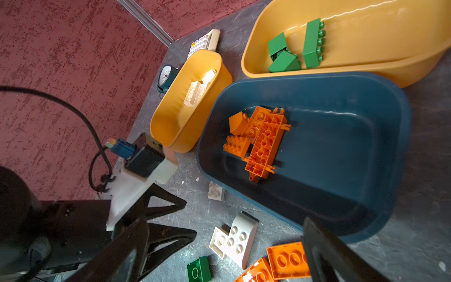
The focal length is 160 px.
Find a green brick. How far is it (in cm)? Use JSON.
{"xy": [313, 49], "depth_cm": 24.0}
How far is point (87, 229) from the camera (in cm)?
15.9
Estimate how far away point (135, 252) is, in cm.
8.3
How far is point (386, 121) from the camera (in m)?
0.165
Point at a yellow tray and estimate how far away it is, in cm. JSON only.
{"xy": [389, 38], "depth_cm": 21.3}
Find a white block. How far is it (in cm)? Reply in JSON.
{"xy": [216, 191], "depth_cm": 29.5}
